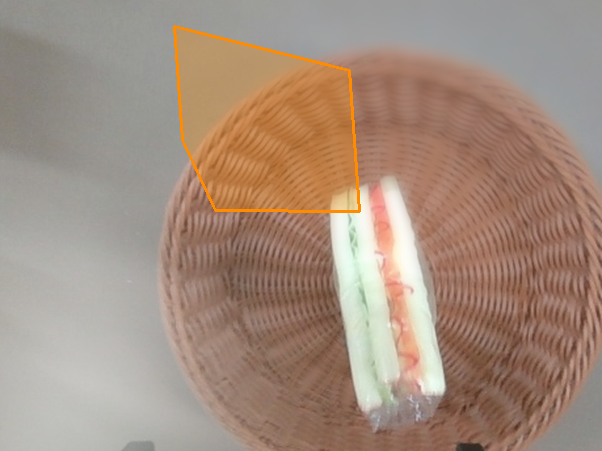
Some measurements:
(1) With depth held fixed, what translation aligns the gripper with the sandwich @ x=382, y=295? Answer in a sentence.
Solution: Go 33 mm to the right and 27 mm up.
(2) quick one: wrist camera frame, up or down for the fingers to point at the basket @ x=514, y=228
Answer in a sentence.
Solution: It's up.
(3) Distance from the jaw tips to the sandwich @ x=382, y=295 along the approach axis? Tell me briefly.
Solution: 128 mm forward.
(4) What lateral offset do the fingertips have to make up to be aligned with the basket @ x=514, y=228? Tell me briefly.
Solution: 130 mm to the right or so.
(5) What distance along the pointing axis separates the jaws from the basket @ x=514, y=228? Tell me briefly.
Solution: Roughly 202 mm.
